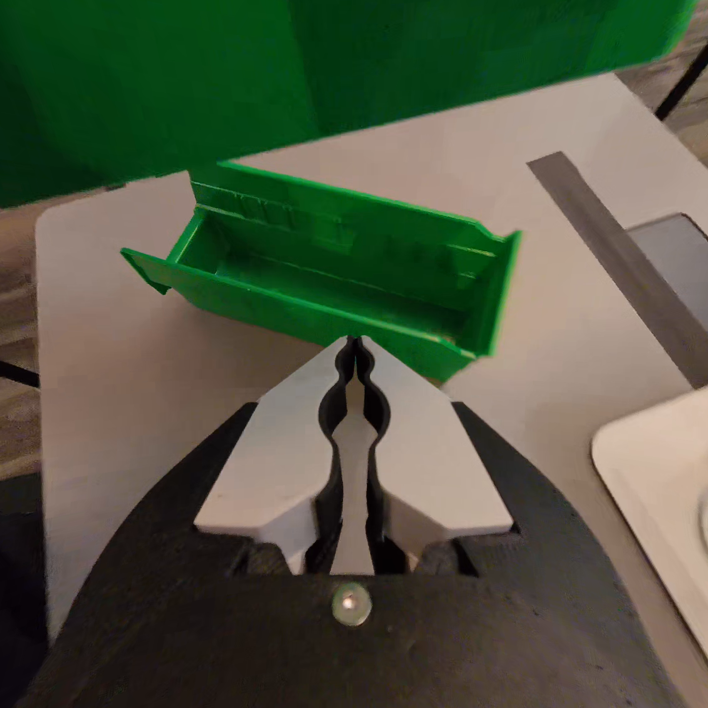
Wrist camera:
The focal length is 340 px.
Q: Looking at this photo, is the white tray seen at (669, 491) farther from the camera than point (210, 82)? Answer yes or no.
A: Yes.
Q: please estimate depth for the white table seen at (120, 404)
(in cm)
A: About 31.5cm.
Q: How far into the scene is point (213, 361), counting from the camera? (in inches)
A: 12.9in, roughly.
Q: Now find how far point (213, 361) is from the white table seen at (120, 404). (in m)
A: Straight line: 0.092m.
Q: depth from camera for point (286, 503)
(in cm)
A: Point (286, 503) sits about 6.6cm away.
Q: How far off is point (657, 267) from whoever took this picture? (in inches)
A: Its depth is about 13.8in.
